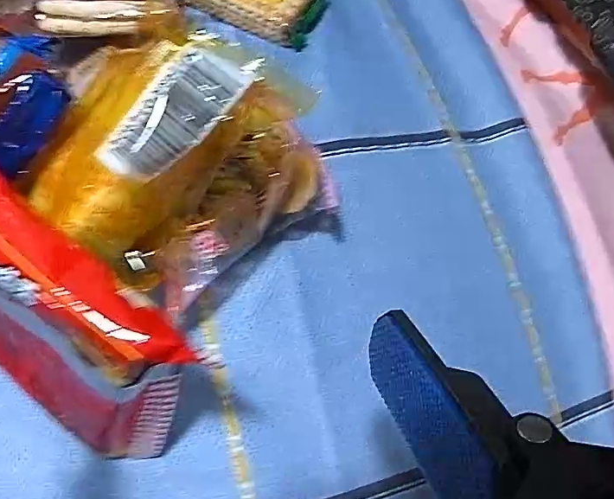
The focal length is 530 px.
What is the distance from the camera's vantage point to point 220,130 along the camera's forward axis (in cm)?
16.4

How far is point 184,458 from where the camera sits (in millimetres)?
200

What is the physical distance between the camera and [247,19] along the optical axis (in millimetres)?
288

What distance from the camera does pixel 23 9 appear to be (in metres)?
0.224

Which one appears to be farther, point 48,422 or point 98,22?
point 98,22

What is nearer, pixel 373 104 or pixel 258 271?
pixel 258 271

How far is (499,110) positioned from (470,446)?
10.65 inches

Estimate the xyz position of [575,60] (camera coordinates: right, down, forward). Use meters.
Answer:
(0.206, -0.124, 0.342)

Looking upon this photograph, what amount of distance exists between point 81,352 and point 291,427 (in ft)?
0.335

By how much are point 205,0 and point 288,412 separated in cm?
23.2

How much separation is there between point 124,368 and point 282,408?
9.4 centimetres

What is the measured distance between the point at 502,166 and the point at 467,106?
42mm

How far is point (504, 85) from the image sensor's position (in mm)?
320

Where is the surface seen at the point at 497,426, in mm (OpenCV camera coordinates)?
(34, 30, 84)

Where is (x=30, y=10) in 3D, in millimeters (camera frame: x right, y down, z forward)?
(-139, -123, 229)

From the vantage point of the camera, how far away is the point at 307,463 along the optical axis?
0.686ft

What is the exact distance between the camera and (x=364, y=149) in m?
0.277

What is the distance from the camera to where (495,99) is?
0.312m

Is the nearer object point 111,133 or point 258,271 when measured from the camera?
point 111,133

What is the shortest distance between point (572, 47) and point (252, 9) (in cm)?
24.2

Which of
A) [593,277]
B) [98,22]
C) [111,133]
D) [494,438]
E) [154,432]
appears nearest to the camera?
[494,438]

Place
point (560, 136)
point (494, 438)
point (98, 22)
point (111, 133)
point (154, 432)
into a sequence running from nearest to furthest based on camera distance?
point (494, 438) → point (111, 133) → point (154, 432) → point (98, 22) → point (560, 136)

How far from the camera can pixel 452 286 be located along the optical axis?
25.7 cm
